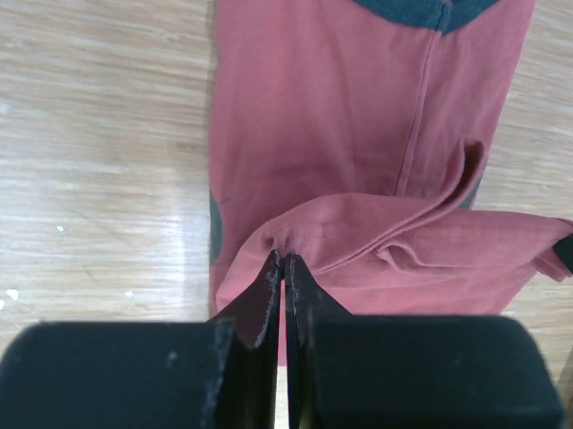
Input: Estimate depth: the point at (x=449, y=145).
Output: 27.2 cm
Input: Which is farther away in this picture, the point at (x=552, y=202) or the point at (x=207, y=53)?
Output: the point at (x=552, y=202)
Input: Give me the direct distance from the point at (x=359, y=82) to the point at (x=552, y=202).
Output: 22.8 cm
